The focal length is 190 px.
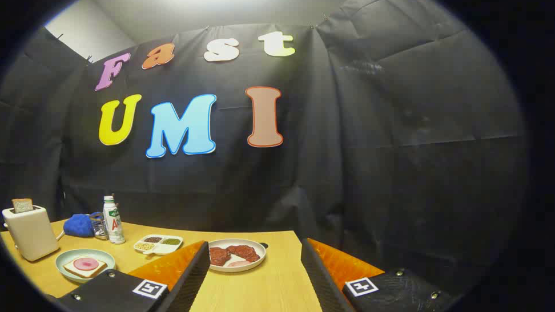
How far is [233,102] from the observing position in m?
0.638

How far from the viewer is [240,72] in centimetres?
65.5

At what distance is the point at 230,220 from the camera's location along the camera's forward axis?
0.585 meters

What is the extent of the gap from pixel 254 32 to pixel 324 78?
1.331 ft

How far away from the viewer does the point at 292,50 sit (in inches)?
25.39

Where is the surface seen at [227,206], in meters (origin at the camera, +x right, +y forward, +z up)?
(-0.166, 0.591, -0.193)

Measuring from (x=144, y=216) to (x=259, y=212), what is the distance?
462 mm

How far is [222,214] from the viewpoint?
58.6 centimetres

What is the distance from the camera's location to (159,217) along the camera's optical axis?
566 mm

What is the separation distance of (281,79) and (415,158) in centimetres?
60.9

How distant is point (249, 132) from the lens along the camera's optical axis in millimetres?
632

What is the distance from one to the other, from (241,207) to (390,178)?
55.0 cm

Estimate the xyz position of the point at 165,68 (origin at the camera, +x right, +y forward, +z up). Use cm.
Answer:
(-48.5, 64.7, 47.0)

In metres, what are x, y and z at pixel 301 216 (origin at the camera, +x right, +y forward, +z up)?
(0.084, 0.600, -0.233)

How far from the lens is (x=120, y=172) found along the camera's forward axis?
1.898ft

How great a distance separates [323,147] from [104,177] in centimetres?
93.9

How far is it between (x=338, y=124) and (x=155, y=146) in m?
0.682

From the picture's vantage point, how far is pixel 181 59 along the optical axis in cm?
65.7
